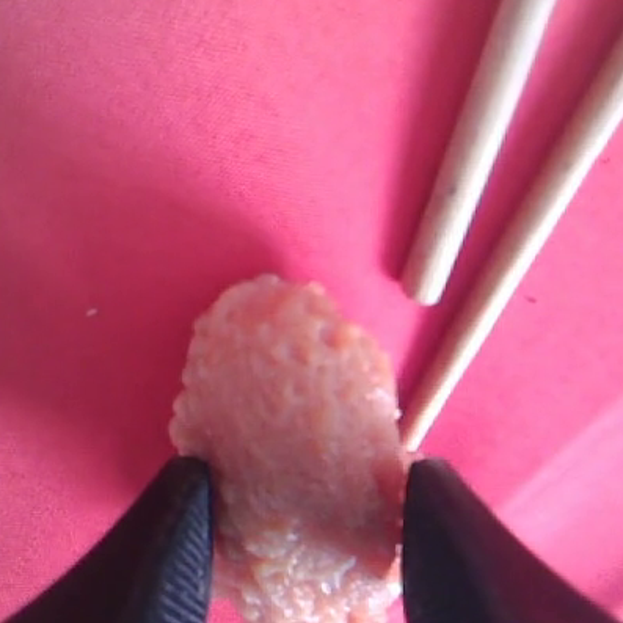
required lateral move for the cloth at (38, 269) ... left
